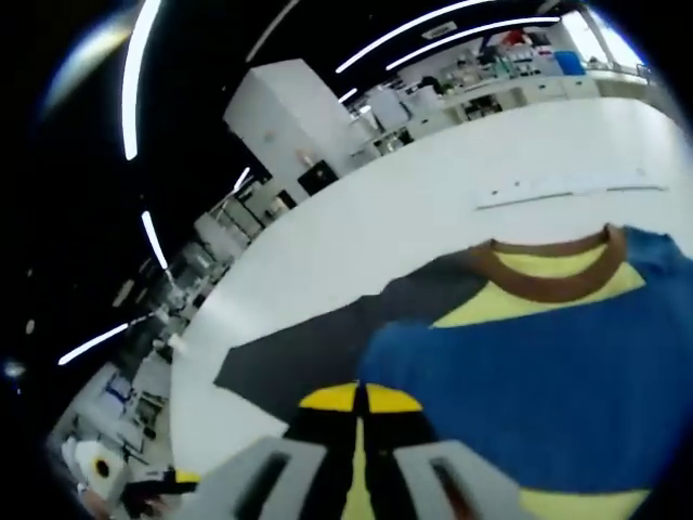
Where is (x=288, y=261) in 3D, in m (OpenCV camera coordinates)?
(-0.171, -0.041, 0.552)

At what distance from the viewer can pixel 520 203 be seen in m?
0.20

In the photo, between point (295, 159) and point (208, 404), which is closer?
point (208, 404)

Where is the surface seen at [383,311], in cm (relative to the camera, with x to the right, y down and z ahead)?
(2.6, 3.3, 22.2)

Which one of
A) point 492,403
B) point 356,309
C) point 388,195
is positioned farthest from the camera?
point 388,195

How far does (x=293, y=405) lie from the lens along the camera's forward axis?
0.644 feet

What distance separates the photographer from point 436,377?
13.1 cm

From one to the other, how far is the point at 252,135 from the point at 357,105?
3123mm

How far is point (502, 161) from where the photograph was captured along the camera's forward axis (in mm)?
280

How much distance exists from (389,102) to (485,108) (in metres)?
2.77

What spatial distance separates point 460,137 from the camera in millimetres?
493

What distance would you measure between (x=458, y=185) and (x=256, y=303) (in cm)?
48.0

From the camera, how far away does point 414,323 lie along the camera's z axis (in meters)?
0.18

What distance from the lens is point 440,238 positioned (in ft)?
0.82

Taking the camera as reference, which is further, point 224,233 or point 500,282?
point 224,233

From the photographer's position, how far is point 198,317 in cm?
100.9

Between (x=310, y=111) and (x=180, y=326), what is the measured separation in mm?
4928
